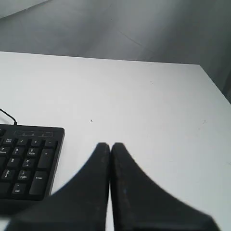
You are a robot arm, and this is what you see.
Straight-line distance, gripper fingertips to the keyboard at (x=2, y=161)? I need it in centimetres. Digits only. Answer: 23.9
